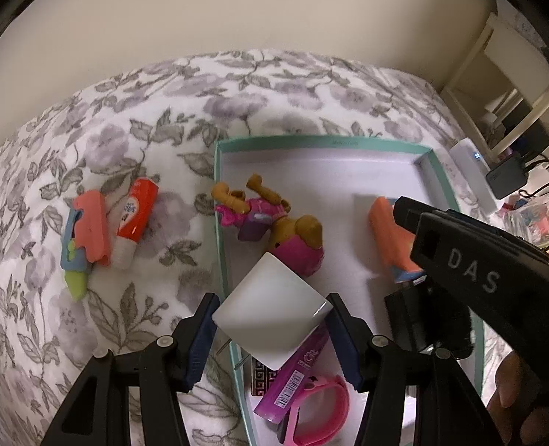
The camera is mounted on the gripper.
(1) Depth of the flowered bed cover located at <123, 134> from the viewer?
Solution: about 0.201m
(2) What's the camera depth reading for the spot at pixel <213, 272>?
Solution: about 0.163m
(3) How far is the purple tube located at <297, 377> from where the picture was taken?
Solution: about 0.118m
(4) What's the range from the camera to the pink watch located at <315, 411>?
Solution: about 0.126m
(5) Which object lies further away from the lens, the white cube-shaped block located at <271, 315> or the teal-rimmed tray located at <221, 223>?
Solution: the teal-rimmed tray
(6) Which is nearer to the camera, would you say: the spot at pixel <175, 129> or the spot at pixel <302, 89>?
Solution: the spot at pixel <175, 129>
